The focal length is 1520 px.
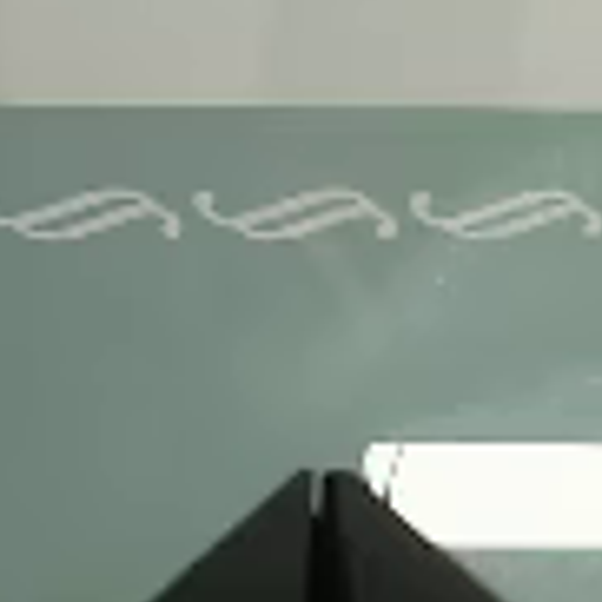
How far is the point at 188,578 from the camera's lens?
0.158 m

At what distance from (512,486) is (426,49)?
92 millimetres

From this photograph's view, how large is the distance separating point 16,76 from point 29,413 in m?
0.065

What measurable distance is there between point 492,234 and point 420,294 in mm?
17

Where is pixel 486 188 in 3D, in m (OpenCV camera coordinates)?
(0.032, -0.020, 0.262)

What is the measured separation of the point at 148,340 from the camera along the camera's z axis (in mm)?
270

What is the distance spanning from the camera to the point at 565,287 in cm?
27.4

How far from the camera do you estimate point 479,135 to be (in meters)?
0.258

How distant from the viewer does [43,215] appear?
25.6cm

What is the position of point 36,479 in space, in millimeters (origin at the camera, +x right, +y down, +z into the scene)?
(-49, 33, 282)

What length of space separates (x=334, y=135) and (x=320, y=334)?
0.039 metres

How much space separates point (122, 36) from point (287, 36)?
2.7 cm

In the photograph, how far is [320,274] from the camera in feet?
0.877

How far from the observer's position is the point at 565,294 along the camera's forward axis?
27.5cm

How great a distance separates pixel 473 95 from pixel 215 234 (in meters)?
0.050

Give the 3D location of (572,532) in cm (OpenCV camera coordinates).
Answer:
(5.3, 4.6, 30.1)

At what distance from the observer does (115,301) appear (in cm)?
26.5

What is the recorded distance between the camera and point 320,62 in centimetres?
24.8
